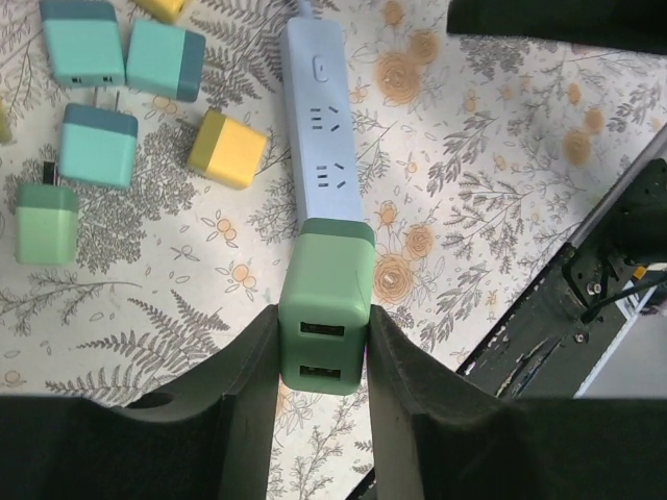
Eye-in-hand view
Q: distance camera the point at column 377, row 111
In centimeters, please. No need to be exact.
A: 38 cm.
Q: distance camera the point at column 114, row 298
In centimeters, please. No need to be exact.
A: 30 cm.
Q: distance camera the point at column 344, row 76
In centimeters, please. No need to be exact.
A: 34 cm.
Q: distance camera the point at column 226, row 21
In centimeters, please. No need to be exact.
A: 33 cm.
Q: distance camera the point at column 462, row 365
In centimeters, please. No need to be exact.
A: 41 cm.
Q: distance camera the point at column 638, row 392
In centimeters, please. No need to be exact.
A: 50 cm.
